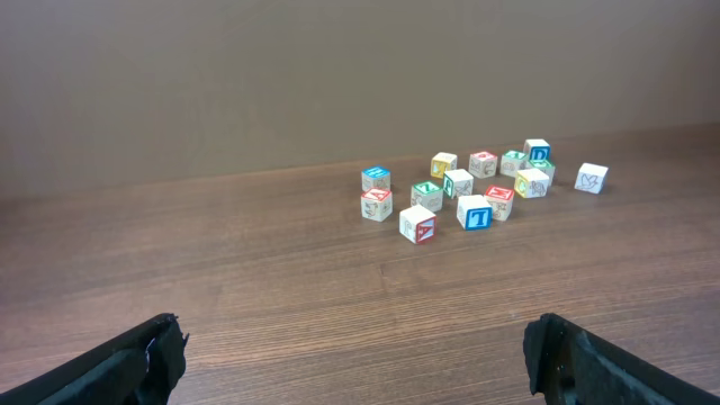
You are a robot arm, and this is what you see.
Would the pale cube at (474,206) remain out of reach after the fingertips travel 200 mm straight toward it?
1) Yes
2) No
1

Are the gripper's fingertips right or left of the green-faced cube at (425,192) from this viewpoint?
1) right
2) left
2

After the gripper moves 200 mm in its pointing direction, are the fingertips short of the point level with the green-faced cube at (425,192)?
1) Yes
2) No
1

